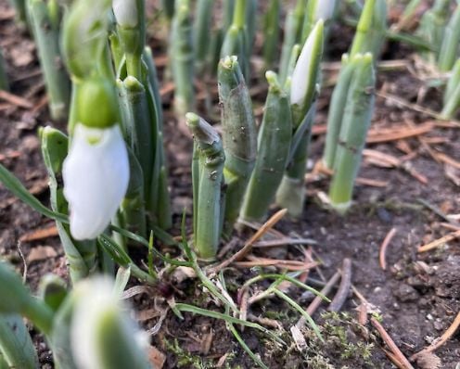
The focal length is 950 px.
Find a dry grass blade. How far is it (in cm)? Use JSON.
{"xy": [251, 240], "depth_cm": 29.8}
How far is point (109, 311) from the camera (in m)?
0.190
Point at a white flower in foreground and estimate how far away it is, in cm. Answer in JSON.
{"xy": [95, 179], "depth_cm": 22.0}
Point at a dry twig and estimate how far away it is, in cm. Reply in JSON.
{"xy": [385, 248], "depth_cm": 32.7}
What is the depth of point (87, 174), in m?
0.220
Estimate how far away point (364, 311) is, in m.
0.298
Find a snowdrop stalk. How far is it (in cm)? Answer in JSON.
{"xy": [302, 120], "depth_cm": 29.3}
